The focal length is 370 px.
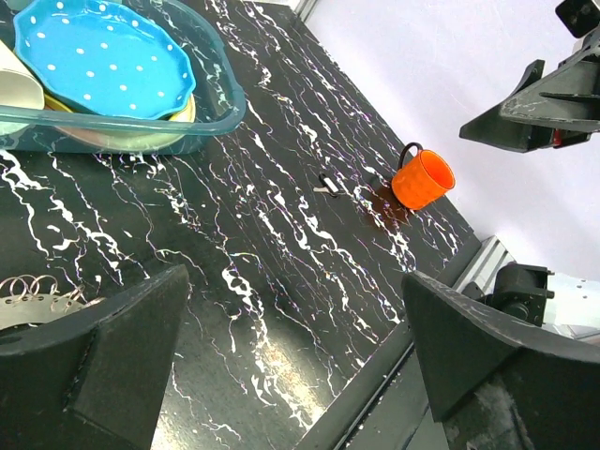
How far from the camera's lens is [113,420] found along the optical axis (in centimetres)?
8.9

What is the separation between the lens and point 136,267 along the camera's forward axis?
38.7 cm

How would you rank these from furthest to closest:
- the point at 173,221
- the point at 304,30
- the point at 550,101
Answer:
1. the point at 304,30
2. the point at 173,221
3. the point at 550,101

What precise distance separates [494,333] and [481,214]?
0.826m

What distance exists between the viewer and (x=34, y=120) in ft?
1.061

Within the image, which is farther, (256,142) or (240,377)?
(256,142)

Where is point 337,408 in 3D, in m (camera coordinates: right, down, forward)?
(0.042, 0.213, 0.430)

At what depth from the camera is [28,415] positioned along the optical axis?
62 millimetres

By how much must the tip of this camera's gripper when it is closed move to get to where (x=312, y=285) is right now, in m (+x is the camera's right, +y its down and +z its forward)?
(0.017, 0.058, 0.349)

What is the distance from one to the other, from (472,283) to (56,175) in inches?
26.87

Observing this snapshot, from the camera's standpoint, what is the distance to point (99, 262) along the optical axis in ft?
1.216

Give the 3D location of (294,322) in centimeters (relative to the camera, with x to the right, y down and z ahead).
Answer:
(-0.8, 11.7, 45.6)

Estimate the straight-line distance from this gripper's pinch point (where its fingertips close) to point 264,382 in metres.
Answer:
0.293

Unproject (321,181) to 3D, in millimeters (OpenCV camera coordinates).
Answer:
(33, -79, 618)

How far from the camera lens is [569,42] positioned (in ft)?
2.050

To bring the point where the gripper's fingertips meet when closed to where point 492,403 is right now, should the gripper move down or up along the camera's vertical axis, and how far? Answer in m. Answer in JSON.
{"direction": "down", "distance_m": 0.021}

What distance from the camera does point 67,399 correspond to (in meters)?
0.071

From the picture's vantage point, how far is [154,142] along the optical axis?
0.450 metres

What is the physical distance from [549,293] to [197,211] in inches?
18.89

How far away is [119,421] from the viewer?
0.092m

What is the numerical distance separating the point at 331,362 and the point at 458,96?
616 millimetres

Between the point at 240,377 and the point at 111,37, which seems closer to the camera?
the point at 240,377

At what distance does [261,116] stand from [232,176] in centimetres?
15.5

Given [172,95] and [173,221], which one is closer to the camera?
[173,221]

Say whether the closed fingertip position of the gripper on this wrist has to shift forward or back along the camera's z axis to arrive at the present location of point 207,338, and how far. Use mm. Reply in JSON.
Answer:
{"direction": "forward", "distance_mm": 240}

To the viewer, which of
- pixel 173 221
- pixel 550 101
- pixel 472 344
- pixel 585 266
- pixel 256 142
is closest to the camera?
pixel 472 344

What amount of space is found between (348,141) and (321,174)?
0.461 feet
